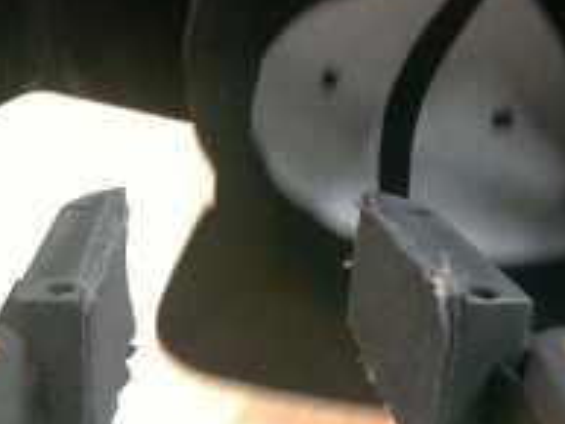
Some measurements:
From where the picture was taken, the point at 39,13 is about 1.469 m away.
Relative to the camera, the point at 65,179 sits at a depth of 0.543 m.
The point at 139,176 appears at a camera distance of 0.555 m.
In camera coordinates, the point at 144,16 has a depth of 1.418 m.
